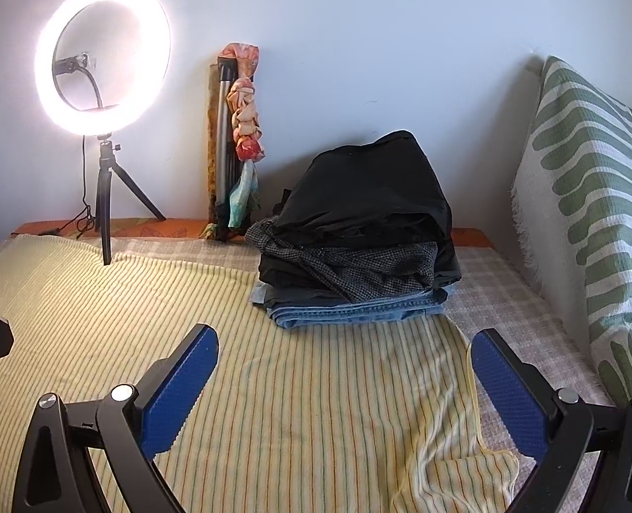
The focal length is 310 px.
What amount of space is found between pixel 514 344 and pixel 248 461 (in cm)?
35.0

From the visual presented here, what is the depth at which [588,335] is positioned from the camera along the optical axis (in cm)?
31.8

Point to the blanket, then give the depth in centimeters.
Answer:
[291, 424], 25.8 centimeters

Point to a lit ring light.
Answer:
(48, 67)

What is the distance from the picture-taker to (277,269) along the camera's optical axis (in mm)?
329

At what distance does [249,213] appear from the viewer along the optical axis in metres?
0.525

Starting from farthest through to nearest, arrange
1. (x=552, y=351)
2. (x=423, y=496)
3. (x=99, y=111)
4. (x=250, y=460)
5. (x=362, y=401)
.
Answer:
(x=99, y=111), (x=552, y=351), (x=362, y=401), (x=250, y=460), (x=423, y=496)

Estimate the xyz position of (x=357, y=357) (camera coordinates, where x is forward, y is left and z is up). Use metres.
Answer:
(0.327, -0.044, -0.112)

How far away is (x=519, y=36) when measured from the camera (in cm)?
37.3

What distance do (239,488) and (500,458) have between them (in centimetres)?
23.3

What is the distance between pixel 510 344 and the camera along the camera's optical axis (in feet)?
1.116

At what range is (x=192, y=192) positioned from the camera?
0.553m

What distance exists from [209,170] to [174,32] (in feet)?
0.868

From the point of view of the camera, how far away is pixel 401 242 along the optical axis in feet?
1.065

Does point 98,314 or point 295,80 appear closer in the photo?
point 98,314

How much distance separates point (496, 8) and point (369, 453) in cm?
69.2

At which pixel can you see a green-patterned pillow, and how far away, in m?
(600, 207), 0.318 m

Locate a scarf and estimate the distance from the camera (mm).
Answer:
(236, 136), 426 mm

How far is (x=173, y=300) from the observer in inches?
15.25

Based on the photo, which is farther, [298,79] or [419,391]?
[298,79]

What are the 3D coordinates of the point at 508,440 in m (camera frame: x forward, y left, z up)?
(0.229, -0.191, -0.195)
